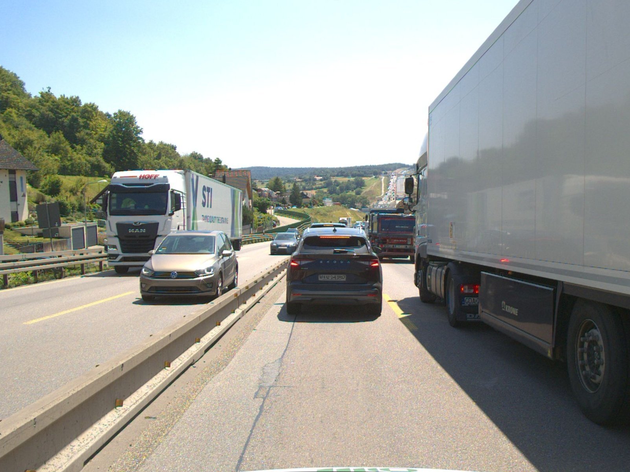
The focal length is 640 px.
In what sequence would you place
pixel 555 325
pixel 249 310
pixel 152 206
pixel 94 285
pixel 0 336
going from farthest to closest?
pixel 152 206
pixel 94 285
pixel 249 310
pixel 0 336
pixel 555 325

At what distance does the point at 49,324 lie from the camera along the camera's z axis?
10.9 meters

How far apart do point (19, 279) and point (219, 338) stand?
14690 mm

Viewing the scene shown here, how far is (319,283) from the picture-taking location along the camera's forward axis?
1110 centimetres

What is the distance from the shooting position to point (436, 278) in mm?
12631

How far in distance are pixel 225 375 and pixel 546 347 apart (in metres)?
3.37

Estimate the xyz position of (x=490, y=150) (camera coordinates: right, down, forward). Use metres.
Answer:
(2.26, -1.06, 8.15)

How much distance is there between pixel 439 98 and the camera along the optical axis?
11802 millimetres

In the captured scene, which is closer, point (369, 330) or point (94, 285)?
point (369, 330)

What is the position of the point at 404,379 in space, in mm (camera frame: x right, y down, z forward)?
(961, 1467, 6789)

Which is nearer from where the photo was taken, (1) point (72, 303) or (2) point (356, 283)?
(2) point (356, 283)

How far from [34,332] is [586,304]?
8280 millimetres

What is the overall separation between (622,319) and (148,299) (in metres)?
11.9

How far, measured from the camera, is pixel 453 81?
1060cm

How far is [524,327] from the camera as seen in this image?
274 inches

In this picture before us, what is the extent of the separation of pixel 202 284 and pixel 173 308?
1766mm

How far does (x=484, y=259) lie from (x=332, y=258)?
3.30m

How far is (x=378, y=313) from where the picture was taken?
460 inches

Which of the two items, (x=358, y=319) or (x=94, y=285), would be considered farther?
(x=94, y=285)

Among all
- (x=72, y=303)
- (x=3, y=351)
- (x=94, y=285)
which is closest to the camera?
(x=3, y=351)

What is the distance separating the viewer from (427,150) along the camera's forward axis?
13.6m

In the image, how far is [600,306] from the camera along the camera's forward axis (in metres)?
5.06

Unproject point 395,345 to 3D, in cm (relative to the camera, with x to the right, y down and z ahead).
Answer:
(111, 145, 880)
